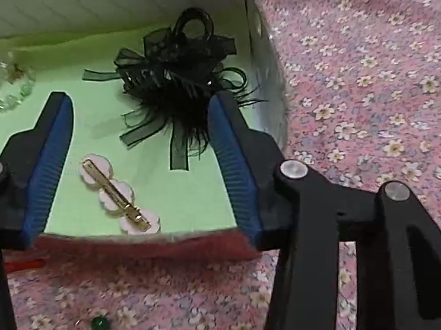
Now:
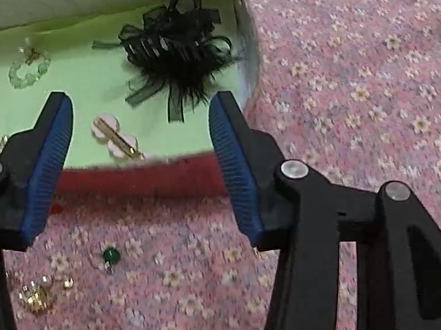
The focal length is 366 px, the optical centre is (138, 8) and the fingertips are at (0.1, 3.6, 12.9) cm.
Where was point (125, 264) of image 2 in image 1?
out of view
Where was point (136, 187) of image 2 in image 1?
[131, 255]
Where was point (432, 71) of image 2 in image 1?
out of view
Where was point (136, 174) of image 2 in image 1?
[132, 247]
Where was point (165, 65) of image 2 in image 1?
[168, 98]
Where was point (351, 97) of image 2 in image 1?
[384, 151]
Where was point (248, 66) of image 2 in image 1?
[265, 108]
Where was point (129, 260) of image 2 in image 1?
out of view
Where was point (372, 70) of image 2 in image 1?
[406, 118]
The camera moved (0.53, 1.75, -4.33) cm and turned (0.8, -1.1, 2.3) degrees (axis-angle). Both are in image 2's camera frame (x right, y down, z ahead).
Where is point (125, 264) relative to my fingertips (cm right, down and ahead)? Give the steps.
In image 1: out of view, so can't triangulate
Estimated depth ≈ 16.1 cm
Right of the camera ≈ -0.7 cm
Down from the camera ≈ 13.7 cm
From the fingertips = (right, down, depth) - fingertips = (-0.7, 13.7, 16.1) - (0.1, 3.6, 12.9) = (-0.8, 10.1, 3.2) cm
If I closed now, would that point be between the fingertips? no
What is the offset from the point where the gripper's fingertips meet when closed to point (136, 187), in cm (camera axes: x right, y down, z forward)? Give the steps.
In image 1: (131, 255)
Lens distortion: too large to triangulate
Estimated depth ≈ 18.1 cm
Right of the camera ≈ -0.1 cm
Down from the camera ≈ 9.7 cm
From the fingertips = (right, down, depth) - fingertips = (-0.1, 9.7, 18.1) - (0.1, 3.6, 12.9) = (-0.2, 6.1, 5.2) cm
If I closed now, would that point be between the fingertips? no
